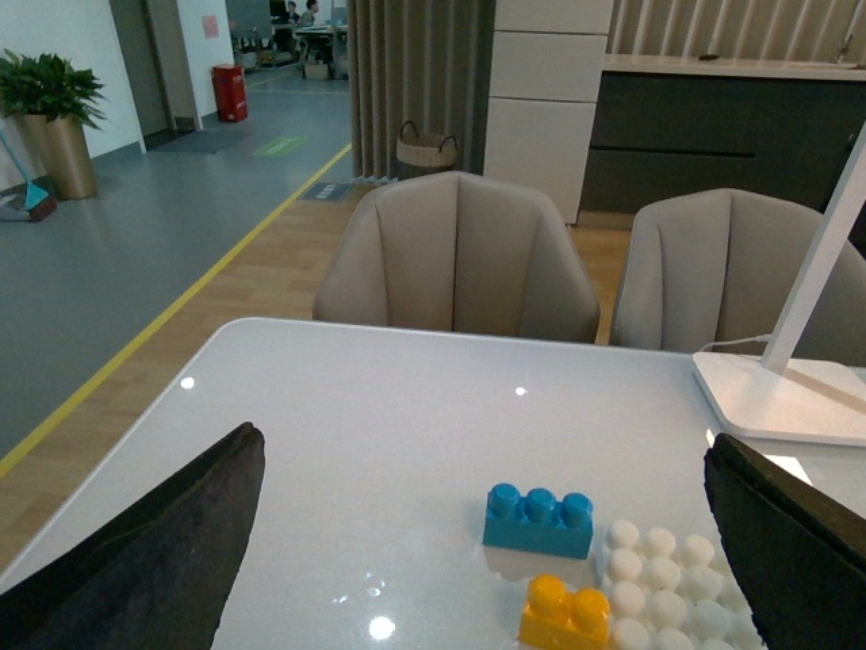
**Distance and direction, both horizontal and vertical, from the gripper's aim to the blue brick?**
right by 3.2 inches, down by 12.3 inches

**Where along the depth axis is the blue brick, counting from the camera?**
around 18.7 inches

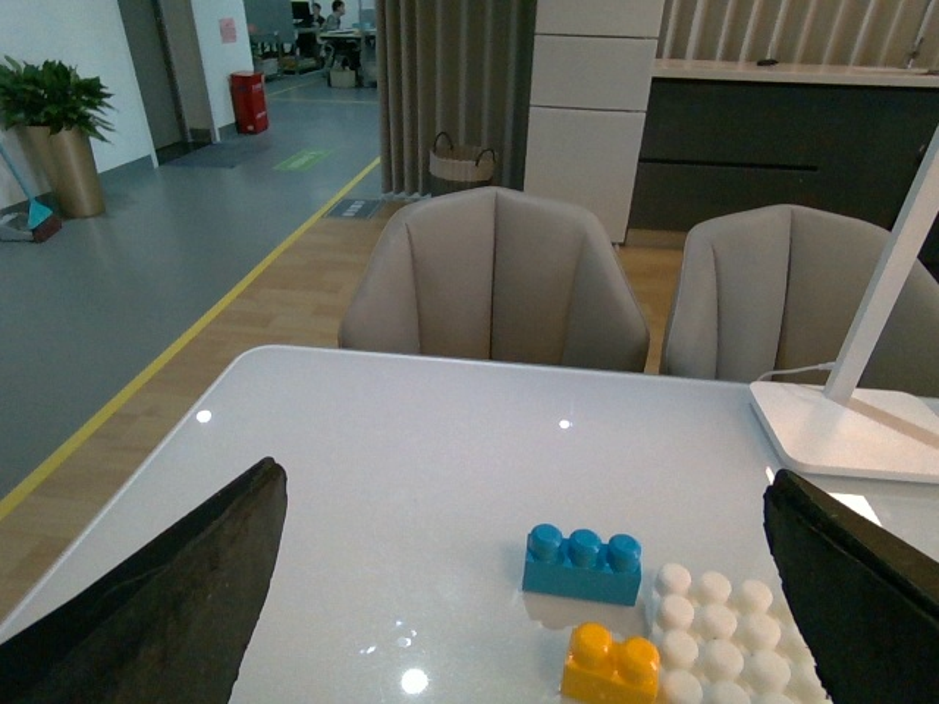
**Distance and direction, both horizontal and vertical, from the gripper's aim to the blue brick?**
right by 3.2 inches, down by 12.3 inches

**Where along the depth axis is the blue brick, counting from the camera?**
around 18.7 inches

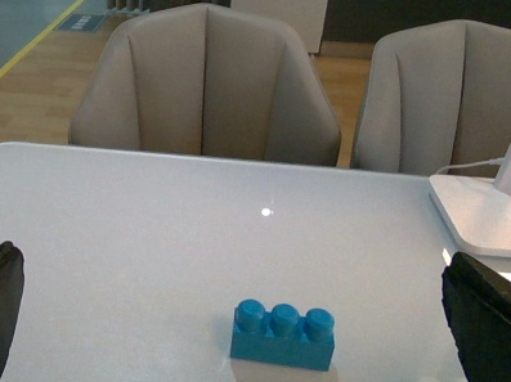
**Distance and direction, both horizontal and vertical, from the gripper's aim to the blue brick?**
right by 3.2 inches, down by 12.3 inches

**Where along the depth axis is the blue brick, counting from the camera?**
around 18.7 inches

